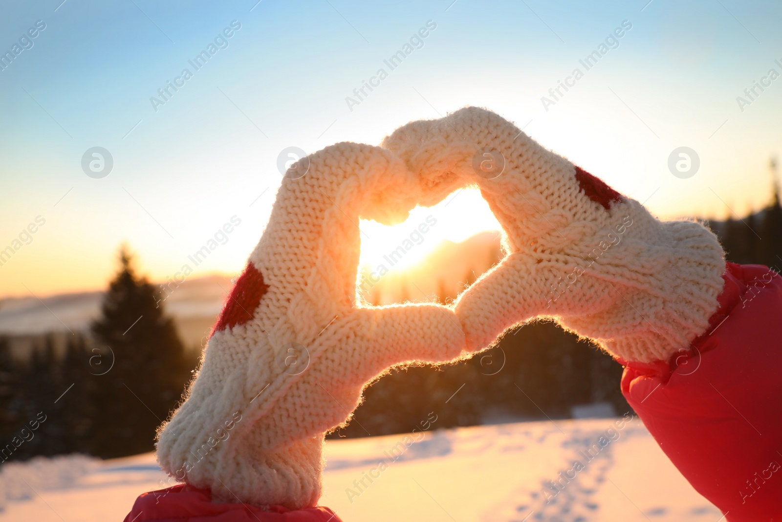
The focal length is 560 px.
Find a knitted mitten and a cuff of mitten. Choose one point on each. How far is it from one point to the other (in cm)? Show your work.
Knitted mitten: at (301, 334), depth ≈ 31.0 cm
Cuff of mitten: at (260, 473), depth ≈ 31.6 cm
Gap across the image ≈ 8.2 cm
Depth gap = 31.6 − 31.0 = 0.6 cm
Total distance = √(gap across the image² + depth gap²) = √(8.2² + 0.6²) = 8.2 cm
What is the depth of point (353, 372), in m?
0.312
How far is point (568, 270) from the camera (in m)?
0.340
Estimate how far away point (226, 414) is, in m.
0.308
